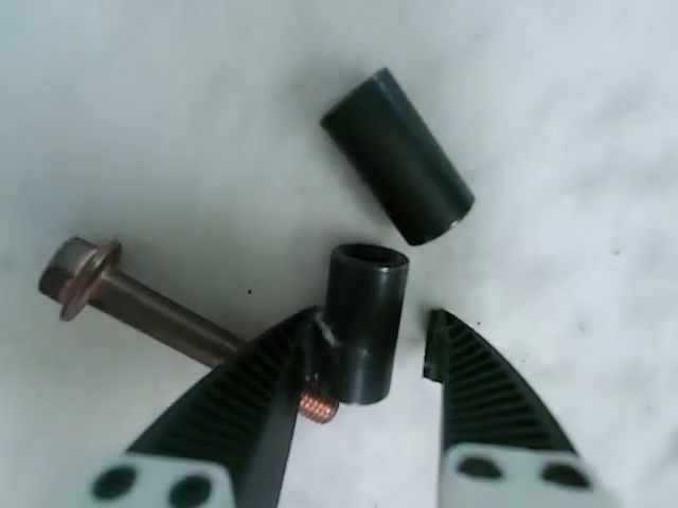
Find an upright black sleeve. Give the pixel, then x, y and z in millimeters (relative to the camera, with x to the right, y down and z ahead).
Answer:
(366, 319), at (4, 15, 112)

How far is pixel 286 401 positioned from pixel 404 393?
40 millimetres

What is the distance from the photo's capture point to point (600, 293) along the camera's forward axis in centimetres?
12.4

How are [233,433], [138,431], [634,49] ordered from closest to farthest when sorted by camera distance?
[233,433] → [634,49] → [138,431]

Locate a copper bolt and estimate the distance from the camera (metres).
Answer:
[139, 302], 0.112 metres

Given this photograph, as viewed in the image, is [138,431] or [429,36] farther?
[138,431]

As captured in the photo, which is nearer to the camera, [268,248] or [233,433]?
[233,433]

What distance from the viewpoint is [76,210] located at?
0.116m

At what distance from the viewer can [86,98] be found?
10.9 cm

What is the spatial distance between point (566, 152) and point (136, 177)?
10.3 cm

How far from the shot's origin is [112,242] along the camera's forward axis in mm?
110

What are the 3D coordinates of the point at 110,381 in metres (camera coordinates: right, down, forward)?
(-0.064, 0.034, 0.129)

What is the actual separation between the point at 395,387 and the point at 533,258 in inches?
1.98

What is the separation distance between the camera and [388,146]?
100 mm

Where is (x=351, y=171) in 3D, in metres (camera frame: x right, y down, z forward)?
(0.000, -0.020, 0.116)

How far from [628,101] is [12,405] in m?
0.176

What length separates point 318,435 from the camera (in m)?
0.135

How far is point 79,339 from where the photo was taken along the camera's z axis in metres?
0.126

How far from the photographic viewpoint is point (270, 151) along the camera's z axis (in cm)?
11.3
